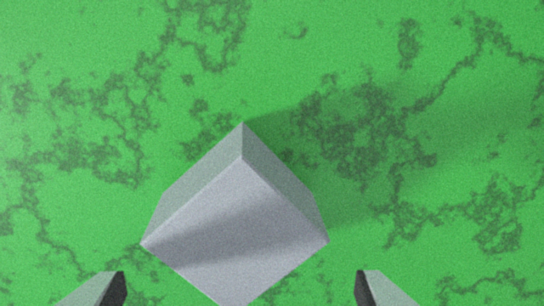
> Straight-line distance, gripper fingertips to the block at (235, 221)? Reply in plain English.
From the end effector fingertips to the block at (235, 221) it is 0.020 m.
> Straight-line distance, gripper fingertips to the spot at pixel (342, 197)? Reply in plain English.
From the end effector fingertips to the spot at pixel (342, 197) it is 0.068 m.
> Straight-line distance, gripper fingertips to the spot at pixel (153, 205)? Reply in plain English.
From the end effector fingertips to the spot at pixel (153, 205) it is 0.063 m.
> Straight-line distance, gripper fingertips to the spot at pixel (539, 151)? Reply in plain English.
From the end effector fingertips to the spot at pixel (539, 151) it is 0.150 m.
